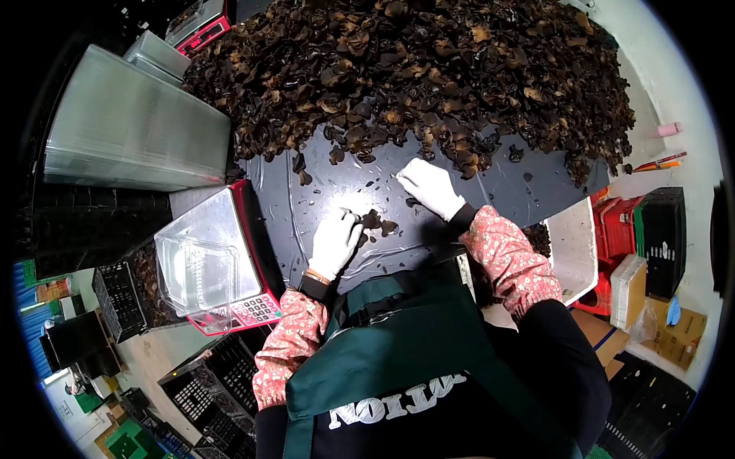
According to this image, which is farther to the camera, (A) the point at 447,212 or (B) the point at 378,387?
(A) the point at 447,212

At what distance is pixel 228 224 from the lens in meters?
0.395

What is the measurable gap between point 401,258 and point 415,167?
7.59 inches

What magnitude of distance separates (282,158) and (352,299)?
1.152 feet

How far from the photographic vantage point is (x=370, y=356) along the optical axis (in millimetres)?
228

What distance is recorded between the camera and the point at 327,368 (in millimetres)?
231

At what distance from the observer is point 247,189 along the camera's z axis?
1.537 feet

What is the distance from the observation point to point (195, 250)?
39.9 cm

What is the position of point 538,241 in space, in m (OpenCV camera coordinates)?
(0.795, 0.009, 0.910)

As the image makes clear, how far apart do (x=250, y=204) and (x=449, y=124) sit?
0.480 meters

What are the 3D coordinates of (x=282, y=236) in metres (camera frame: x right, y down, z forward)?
(-0.201, -0.007, 0.502)

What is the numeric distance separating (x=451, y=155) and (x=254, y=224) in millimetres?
449

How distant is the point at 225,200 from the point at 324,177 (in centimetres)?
21.6

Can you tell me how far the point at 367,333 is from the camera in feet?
0.840

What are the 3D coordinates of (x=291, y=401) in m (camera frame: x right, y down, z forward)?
(-0.095, 0.191, 0.215)

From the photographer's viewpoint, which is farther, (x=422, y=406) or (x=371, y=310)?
(x=371, y=310)

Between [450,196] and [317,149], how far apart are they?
30.1 cm

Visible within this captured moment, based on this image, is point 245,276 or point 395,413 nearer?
point 395,413

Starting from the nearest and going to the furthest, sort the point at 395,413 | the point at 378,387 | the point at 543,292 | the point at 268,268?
the point at 395,413
the point at 378,387
the point at 543,292
the point at 268,268

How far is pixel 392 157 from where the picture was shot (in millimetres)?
484

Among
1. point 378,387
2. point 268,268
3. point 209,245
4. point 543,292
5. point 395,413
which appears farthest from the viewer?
point 268,268

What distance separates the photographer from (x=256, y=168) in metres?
0.494

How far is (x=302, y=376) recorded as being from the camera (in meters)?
0.242
